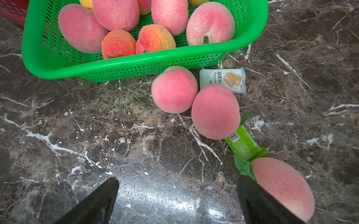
**Question:** depth of the green wrapper at <243, 144>
I need it in cm.
**Answer:** It's roughly 21.3 centimeters from the lens.

**Question:** I want to know how far the white snack packet at <223, 79> is from the camera. I need it in cm.
**Answer:** Looks like 24.2 centimeters.

**Question:** Verify: the spot at <289, 91> has smaller depth from the camera than the leaf at <244, 166>. (yes/no)
**Answer:** no

**Question:** Between the spot at <65, 26> and the spot at <322, 11>, what's closest to the camera?
**Answer:** The spot at <65, 26>.

**Question:** i need the depth for the spot at <84, 133>
I need it in cm.
**Answer:** Somewhere near 26.5 centimeters.

**Question:** Judging by depth only, is the spot at <199, 13> nearer to the viewer than the spot at <101, 81>? (yes/no)
**Answer:** yes

